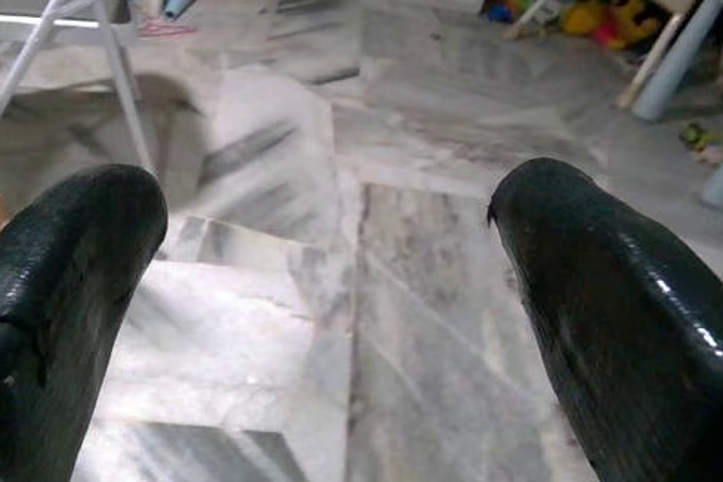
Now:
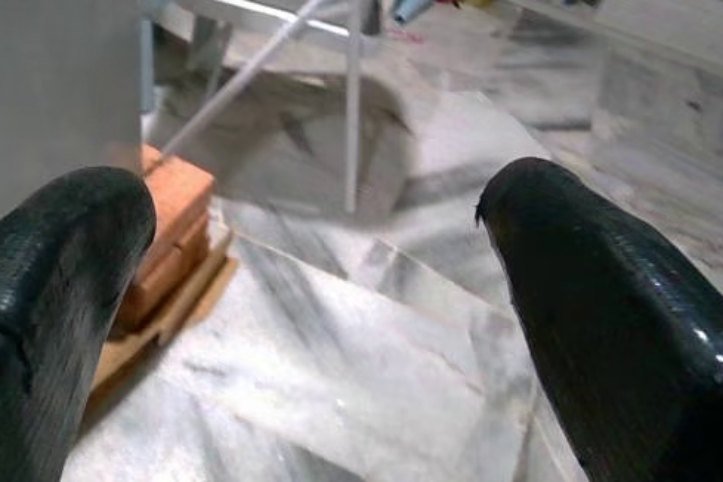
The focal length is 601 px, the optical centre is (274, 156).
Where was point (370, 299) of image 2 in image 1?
[192, 270]
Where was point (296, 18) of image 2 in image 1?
[41, 20]
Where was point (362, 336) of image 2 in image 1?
[192, 304]
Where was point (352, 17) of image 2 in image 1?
[96, 7]
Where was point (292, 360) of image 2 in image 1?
[127, 347]
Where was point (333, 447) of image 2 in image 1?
[183, 410]
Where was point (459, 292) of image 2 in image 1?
[272, 239]
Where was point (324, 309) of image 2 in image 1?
[149, 292]
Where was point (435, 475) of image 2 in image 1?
[282, 401]
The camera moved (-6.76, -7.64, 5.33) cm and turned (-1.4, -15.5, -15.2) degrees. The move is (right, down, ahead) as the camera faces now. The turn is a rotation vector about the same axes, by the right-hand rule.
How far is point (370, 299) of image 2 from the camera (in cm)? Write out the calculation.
Match in image 1: (192, 270)
Lens distortion: small
Without the rotation = (192, 270) rotated by (1.4, 15.5, 15.2) degrees = (329, 250)
Disparity in y = 250 - 299 = -49 px
Pixels from centre = 250 - 156 = 94 px
Depth = (focal length * move down - pixels from centre * move ahead) / disparity = (601 * (-7.64) - 94 * 5.33) / (-49) = (-4591.64 - 501.02) / (-49) = -5092.66 / (-49) = 103.9 cm
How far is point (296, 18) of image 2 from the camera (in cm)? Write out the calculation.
Match in image 1: (41, 20)
Lens distortion: small
Without the rotation = (41, 20) rotated by (1.4, 15.5, 15.2) degrees = (254, -20)
Disparity in x = 254 - 296 = -42 px
Pixels from centre = 254 - 274 = -20 px
Depth = (focal length * move right - pixels from centre * move ahead) / disparity = (601 * (-6.76) - (-20) * 5.33) / (-42) = (-4062.76 - (-106.6)) / (-42) = -3956.16 / (-42) = 94.2 cm
